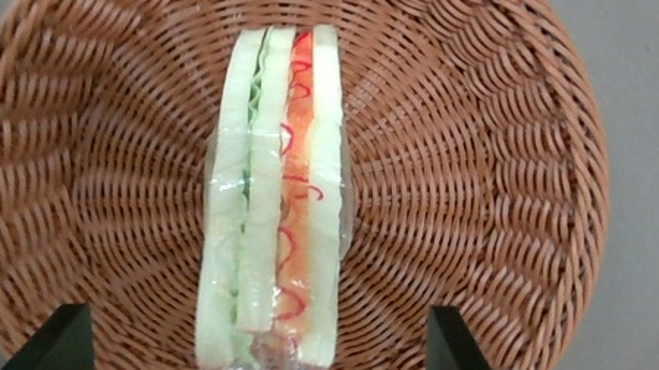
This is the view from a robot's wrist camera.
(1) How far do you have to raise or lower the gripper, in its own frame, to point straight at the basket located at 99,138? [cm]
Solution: It's 2.7 cm up.
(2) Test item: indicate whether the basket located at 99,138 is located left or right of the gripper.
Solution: Left, as far as I can tell.
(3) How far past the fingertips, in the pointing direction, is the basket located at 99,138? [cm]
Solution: 13.5 cm or so.
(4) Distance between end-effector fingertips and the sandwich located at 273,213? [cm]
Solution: roughly 4.9 cm
